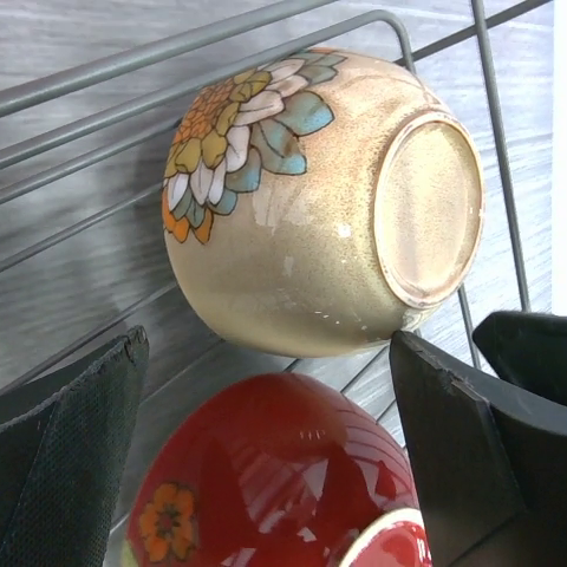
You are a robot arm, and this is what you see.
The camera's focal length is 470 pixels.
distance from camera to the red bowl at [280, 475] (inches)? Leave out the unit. 5.5
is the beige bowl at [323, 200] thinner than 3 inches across No
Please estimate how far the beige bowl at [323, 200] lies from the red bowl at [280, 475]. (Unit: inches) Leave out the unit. 3.3
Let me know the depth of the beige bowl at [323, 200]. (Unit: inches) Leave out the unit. 4.6
